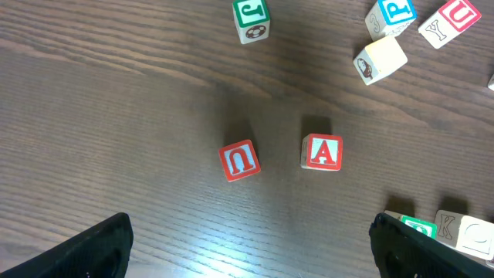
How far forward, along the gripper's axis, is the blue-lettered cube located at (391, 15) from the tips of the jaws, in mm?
around 189 mm
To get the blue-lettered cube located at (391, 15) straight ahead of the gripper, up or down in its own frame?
up
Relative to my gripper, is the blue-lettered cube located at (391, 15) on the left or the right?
right
